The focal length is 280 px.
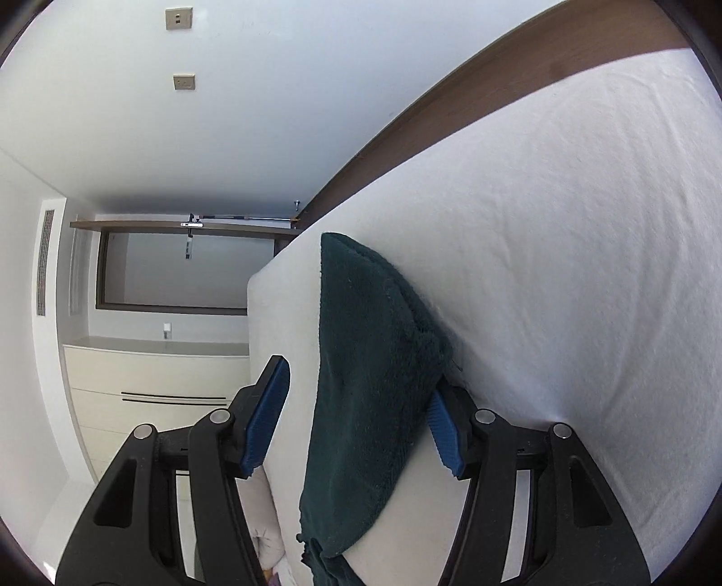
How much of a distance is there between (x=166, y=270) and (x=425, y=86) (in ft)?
12.062

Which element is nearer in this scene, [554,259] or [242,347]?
[554,259]

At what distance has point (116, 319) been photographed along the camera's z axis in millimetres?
2067

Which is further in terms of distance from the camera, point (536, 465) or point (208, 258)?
point (208, 258)

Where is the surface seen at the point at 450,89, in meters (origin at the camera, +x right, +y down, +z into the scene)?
(0.458, -0.922, 0.967)

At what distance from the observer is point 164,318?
229.8 cm

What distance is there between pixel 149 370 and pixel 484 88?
3126 mm

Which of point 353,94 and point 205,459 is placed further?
point 353,94

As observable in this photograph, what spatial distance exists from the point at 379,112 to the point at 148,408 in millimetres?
3079

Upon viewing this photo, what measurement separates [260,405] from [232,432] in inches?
0.66

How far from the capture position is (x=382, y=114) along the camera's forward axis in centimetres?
125.7

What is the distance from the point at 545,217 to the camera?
0.080 metres

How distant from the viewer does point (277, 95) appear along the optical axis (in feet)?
3.474

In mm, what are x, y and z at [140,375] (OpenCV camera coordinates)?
(-1983, 790, 2007)

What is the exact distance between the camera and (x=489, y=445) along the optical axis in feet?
0.221

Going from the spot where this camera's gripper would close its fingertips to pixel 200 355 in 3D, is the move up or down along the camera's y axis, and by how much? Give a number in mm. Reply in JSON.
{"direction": "down", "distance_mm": 541}

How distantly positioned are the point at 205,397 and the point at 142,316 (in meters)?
1.027

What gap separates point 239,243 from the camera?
12.072ft

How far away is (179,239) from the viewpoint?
11.013ft

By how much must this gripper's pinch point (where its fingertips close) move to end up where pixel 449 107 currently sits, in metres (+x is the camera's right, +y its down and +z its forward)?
(0.443, -0.864, 0.867)

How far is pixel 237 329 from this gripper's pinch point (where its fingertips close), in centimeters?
271.6

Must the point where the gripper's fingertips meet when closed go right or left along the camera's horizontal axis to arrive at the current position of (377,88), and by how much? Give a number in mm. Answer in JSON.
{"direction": "right", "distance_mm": 130}

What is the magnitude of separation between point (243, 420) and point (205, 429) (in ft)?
0.047

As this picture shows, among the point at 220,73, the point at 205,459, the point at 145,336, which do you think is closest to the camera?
the point at 205,459

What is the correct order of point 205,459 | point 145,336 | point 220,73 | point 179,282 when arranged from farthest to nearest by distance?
point 179,282, point 145,336, point 220,73, point 205,459

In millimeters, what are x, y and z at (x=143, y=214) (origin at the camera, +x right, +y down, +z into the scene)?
(-1933, -725, 2010)

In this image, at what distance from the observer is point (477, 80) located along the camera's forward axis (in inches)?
32.38
